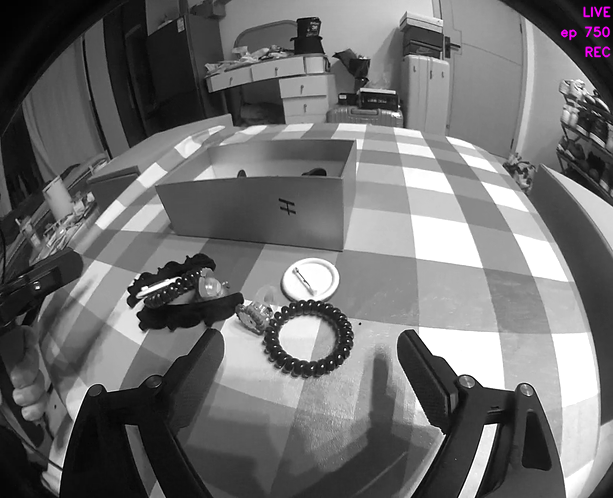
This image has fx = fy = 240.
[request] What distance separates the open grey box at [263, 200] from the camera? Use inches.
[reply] 6.7
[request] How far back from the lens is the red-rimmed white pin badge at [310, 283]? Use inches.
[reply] 6.5
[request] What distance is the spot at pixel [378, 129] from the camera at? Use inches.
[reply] 17.7
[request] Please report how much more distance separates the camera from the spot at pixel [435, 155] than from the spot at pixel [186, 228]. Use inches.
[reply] 4.7
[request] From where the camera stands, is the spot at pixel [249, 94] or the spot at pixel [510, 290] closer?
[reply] spot at pixel [510, 290]
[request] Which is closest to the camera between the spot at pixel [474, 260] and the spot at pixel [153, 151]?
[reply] spot at pixel [474, 260]
